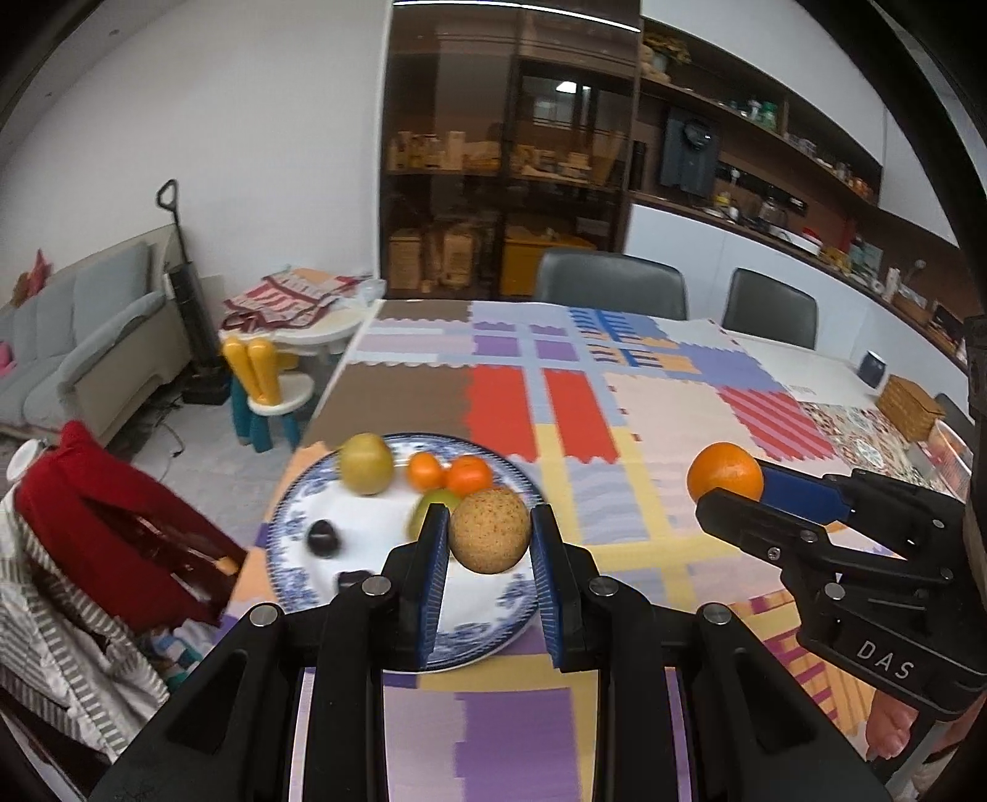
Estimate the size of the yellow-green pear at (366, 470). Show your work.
Actual size ≈ 5.0 cm
Edges: (362, 433), (370, 496)
Size in the image = √((370 − 362)² + (496 − 433)²) = 64 px
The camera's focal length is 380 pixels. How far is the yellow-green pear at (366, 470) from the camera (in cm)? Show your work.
Distance from the camera = focal length × actual size ÷ size in the image = 380 × 5.0 ÷ 64 = 29.7 cm
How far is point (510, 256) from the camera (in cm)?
121.1
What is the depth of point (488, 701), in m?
0.18
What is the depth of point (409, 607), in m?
0.07
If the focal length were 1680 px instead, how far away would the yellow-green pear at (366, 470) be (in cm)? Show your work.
Distance from the camera = focal length × actual size ÷ size in the image = 1680 × 5.0 ÷ 64 = 131.2 cm
